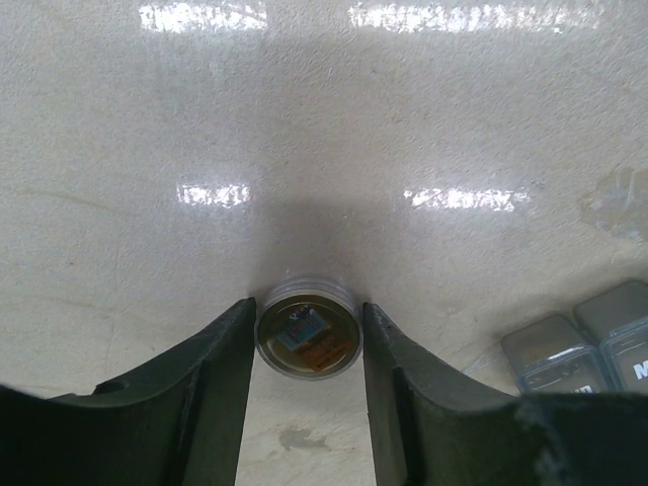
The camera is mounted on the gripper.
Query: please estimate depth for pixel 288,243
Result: Pixel 288,243 sits 141 millimetres from the camera.
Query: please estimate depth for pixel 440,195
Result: Pixel 440,195 sits 133 millimetres from the camera.
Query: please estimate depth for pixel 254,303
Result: Pixel 254,303 sits 144 millimetres from the camera.
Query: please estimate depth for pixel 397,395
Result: Pixel 397,395 sits 78 millimetres from the camera.
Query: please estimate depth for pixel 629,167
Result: Pixel 629,167 sits 127 millimetres from the camera.
